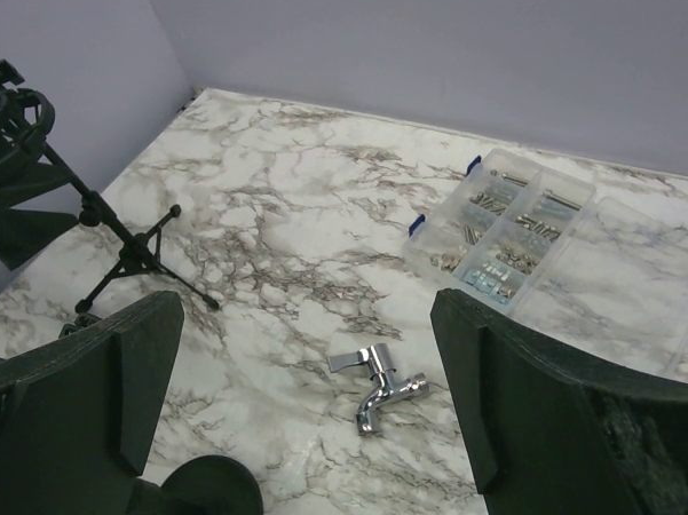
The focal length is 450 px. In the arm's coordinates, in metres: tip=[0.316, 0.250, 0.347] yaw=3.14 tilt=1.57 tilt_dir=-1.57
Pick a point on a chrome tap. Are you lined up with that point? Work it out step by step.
Chrome tap: at (388, 389)
Where the gripper would land if it went straight down: (388, 497)
Error right in the picture ~ 0.010 m
Error up in the picture ~ 0.089 m
Picture right, in the arm's axes = (cos(yaw), sin(yaw)) = (cos(3.14), sin(3.14)) = (-1.000, 0.002)
Picture up, in the arm's axes = (-sin(yaw), cos(yaw)) = (-0.002, -1.000)
Move = error right * picture right + error up * picture up = 0.010 * (-1.000, 0.002) + 0.089 * (-0.002, -1.000) = (-0.010, -0.089) m
New position = tip + move = (0.316, 0.250) + (-0.010, -0.089) = (0.306, 0.161) m
Length of the move = sqrt((-0.010)**2 + (-0.089)**2) = 0.090 m
Lined up (within 0.02 m)? 0.090 >= 0.02, so no
